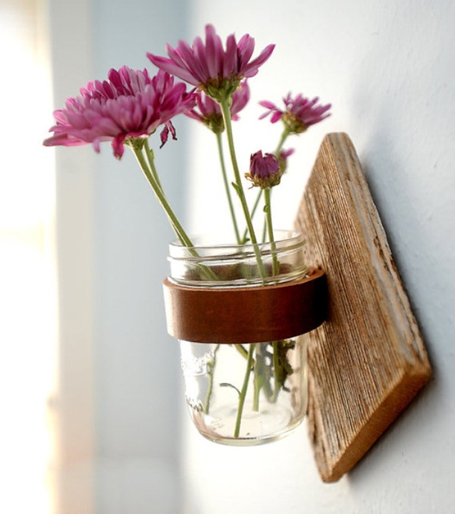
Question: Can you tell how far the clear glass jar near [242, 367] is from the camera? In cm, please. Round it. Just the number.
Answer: 54

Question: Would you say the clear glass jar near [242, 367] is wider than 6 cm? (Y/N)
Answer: Y.

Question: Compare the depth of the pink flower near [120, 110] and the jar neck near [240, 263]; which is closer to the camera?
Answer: pink flower

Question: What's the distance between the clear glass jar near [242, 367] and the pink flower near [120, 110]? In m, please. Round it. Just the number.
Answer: 0.19

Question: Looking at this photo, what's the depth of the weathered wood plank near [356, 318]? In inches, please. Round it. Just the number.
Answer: 20

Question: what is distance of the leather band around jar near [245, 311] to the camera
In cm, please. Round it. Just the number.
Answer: 51

